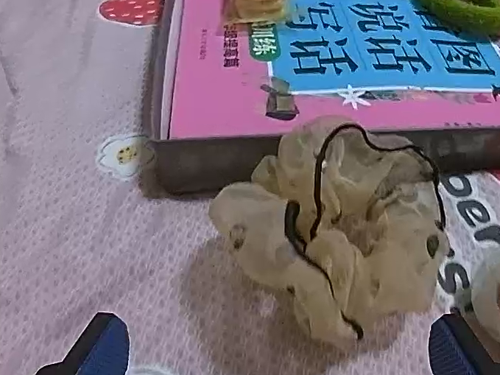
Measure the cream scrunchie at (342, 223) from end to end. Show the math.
Actual size: about 8.1 cm
Edges: (277, 147), (418, 312)
Size in the image = sqrt((418 - 277)^2 + (312 - 147)^2) = 217 px
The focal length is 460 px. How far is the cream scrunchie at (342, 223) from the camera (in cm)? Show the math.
Depth = focal length * actual size / size in the image = 460 * 8.1 / 217 = 17.2 cm
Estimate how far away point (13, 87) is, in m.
0.252
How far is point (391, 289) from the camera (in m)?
0.152
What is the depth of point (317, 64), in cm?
27.4
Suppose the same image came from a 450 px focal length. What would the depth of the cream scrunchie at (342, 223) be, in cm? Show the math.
Depth = focal length * actual size / size in the image = 450 * 8.1 / 217 = 16.8 cm
